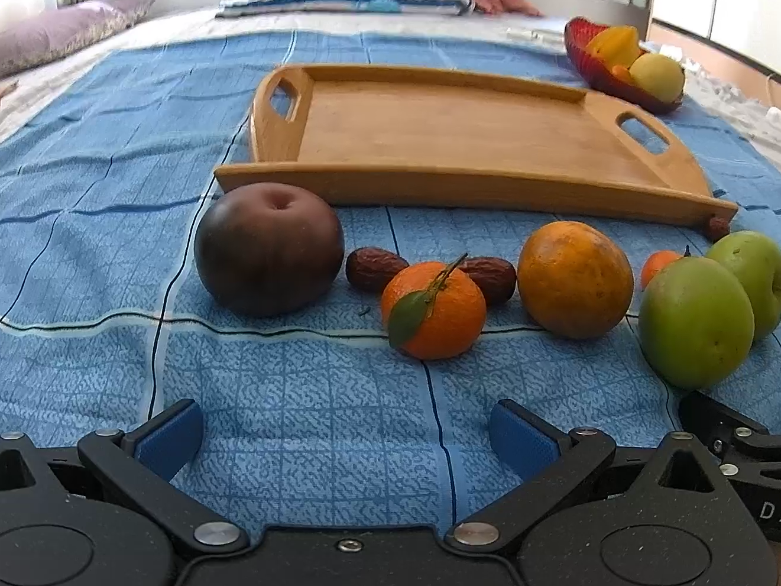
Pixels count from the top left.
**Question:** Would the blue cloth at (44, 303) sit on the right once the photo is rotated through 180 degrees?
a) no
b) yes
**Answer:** b) yes

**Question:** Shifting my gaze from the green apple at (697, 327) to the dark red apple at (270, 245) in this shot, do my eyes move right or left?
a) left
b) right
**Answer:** a) left

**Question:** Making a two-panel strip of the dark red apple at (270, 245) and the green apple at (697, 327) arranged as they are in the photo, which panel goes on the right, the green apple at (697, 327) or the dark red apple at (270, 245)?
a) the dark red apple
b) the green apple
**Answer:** b) the green apple

